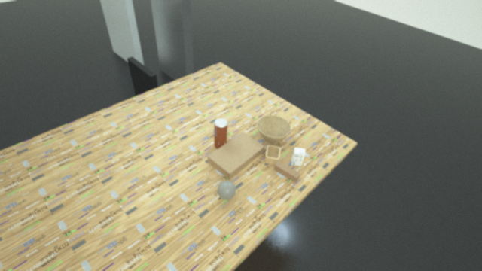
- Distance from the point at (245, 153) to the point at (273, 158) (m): 0.12
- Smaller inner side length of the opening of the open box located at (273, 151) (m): 0.05
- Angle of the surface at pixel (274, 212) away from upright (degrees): 90
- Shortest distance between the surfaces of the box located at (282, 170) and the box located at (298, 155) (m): 0.04
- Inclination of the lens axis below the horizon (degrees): 43
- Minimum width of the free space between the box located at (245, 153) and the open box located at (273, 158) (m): 0.01
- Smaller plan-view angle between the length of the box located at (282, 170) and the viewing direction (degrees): 57
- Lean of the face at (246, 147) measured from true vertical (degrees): 90
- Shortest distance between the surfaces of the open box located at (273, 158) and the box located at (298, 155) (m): 0.05
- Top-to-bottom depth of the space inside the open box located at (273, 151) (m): 0.03
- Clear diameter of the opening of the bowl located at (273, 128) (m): 0.14
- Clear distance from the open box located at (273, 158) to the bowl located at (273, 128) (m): 0.02
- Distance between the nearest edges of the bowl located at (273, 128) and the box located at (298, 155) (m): 0.07
